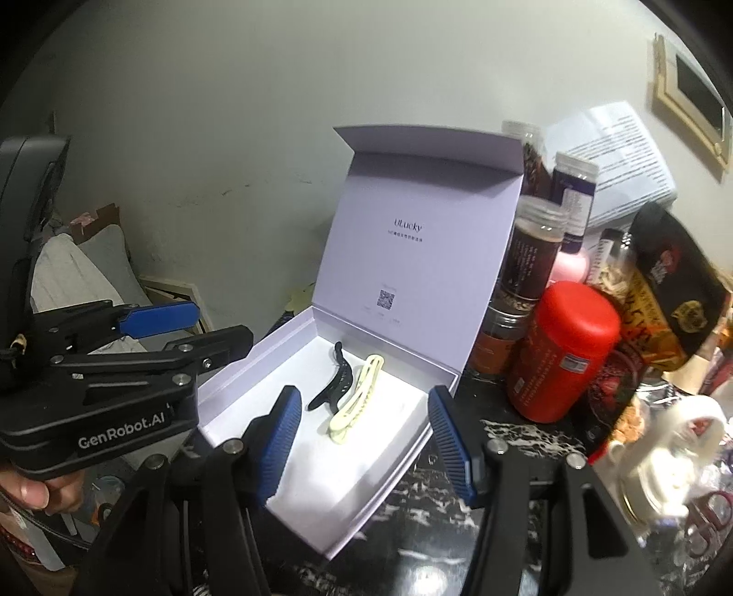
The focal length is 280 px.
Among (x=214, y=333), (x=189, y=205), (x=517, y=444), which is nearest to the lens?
(x=214, y=333)

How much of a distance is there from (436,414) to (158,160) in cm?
84.7

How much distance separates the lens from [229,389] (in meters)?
0.32

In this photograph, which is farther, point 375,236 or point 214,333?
point 375,236

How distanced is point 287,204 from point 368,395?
1.261 ft

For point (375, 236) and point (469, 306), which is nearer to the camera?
point (469, 306)

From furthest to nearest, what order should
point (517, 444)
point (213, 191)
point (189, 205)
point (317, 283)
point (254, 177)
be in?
1. point (189, 205)
2. point (213, 191)
3. point (254, 177)
4. point (317, 283)
5. point (517, 444)

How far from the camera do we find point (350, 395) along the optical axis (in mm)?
338

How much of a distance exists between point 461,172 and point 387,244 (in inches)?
4.80

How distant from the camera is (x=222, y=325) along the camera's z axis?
81.8 cm

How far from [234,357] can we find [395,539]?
0.730 feet

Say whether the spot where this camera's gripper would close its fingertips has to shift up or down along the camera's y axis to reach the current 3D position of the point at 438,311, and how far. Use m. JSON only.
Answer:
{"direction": "up", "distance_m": 0.043}

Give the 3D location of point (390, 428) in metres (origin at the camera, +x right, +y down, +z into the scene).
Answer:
(0.029, 0.127, 0.301)

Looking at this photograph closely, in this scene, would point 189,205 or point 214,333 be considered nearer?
point 214,333

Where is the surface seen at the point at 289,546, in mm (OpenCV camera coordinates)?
(-72, 220, 196)

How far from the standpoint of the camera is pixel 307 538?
0.669 feet

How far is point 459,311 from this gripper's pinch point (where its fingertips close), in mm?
186

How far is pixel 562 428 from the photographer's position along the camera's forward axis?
0.902 feet

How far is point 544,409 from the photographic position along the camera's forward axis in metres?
0.27

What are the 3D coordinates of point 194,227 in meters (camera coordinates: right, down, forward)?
(-0.447, -0.233, 0.612)

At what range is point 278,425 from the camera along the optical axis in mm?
94

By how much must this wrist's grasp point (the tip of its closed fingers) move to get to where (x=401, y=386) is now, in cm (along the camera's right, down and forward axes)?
(4.5, 5.1, 21.8)

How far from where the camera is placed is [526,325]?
0.938 feet

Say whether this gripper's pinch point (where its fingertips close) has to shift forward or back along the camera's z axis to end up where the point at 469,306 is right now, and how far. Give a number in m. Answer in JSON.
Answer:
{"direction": "forward", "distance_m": 0.147}

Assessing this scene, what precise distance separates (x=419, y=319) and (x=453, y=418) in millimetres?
216

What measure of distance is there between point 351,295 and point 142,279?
99.5cm

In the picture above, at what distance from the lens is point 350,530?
0.657 ft
